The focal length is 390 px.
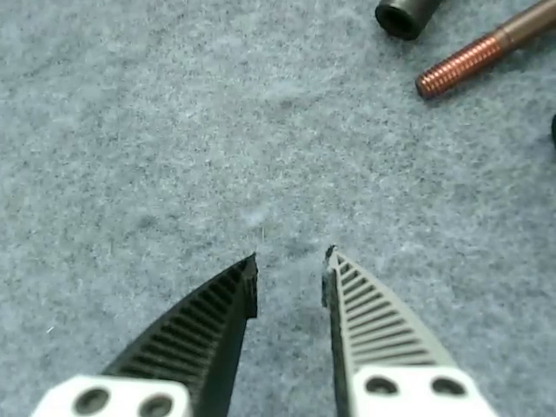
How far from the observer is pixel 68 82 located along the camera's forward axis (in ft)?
0.60

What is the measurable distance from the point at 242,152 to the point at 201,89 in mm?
34

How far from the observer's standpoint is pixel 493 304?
0.13m

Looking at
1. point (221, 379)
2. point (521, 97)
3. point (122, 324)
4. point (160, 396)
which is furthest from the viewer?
point (122, 324)

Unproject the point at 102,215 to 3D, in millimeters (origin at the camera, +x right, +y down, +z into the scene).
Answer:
(-76, 4, 170)

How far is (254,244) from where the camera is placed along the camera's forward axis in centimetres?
15.0

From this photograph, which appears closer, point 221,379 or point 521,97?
point 221,379

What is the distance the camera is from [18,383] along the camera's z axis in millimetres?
171

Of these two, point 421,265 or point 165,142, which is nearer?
point 421,265

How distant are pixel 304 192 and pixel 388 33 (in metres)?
0.07

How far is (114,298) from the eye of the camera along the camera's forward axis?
0.16 metres

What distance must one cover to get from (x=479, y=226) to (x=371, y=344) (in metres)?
0.07

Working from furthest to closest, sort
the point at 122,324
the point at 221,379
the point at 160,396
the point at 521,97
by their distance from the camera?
1. the point at 122,324
2. the point at 521,97
3. the point at 221,379
4. the point at 160,396

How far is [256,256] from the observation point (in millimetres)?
149

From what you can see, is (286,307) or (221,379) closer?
(221,379)

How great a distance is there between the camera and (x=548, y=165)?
127 mm

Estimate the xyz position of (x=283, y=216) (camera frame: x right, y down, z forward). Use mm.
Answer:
(2, 4, 148)

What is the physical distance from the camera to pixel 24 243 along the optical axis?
18.0 cm

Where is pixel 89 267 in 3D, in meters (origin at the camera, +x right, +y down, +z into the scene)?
(-0.081, 0.026, 0.169)

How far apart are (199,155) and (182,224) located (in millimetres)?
29

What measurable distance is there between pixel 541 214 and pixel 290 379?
10.0 centimetres

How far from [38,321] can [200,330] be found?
0.12 metres

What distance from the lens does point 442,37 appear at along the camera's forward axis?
0.14 m
